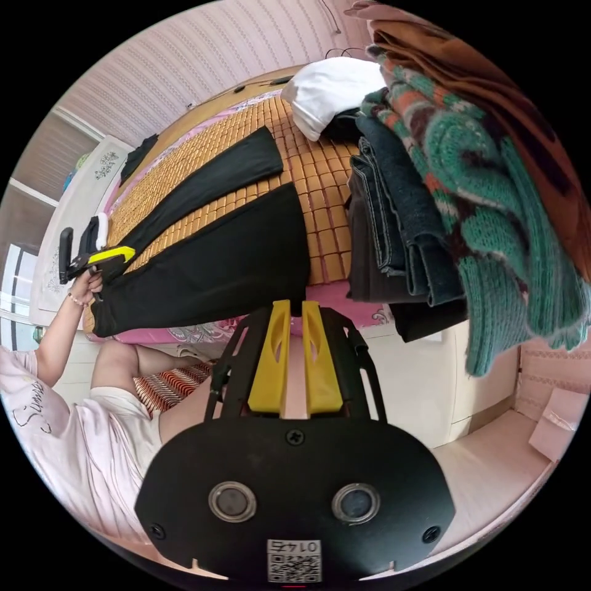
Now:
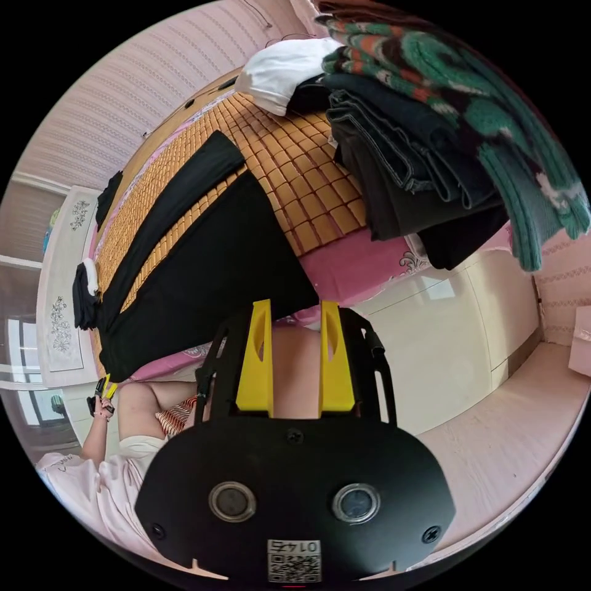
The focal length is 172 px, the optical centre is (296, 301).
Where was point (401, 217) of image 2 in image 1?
[374, 290]
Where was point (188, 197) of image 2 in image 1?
[217, 188]
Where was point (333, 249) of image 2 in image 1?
[317, 289]
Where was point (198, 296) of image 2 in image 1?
[200, 287]
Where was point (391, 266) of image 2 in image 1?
[365, 317]
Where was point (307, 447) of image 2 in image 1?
on the gripper
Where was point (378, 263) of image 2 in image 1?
[353, 311]
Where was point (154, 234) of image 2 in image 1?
[175, 212]
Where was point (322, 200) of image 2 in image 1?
[323, 241]
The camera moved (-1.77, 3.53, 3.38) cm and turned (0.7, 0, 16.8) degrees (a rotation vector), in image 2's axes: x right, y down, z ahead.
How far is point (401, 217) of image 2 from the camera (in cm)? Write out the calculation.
Match in image 1: (374, 290)
Lens distortion: too large to triangulate
Estimated depth ≈ 10.7 cm
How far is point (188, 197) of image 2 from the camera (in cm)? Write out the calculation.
Match in image 1: (217, 188)
Lens distortion: too large to triangulate
Estimated depth ≈ 25.9 cm
